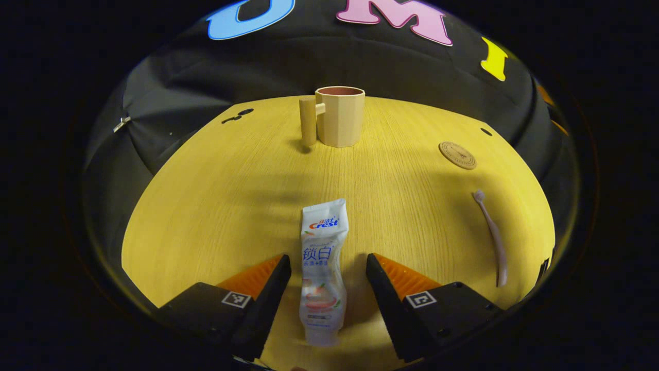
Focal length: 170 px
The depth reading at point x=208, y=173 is 0.236 meters.
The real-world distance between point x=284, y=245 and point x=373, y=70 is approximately 0.548 meters.
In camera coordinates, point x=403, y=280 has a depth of 0.090 meters.
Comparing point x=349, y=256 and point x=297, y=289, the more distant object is point x=349, y=256.
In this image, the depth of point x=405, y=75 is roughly 0.354 meters.
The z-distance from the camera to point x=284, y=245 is 0.156 meters.
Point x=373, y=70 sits 0.361 meters from the camera.
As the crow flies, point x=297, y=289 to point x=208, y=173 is 0.257 meters.
